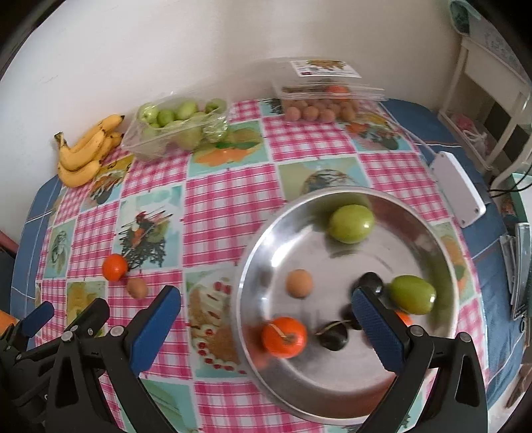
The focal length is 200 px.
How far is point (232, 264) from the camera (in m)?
0.209
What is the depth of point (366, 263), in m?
0.197
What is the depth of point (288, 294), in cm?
19.0
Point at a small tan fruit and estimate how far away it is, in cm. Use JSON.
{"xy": [299, 282], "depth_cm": 17.6}
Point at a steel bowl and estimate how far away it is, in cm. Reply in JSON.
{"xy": [266, 240], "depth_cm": 18.9}
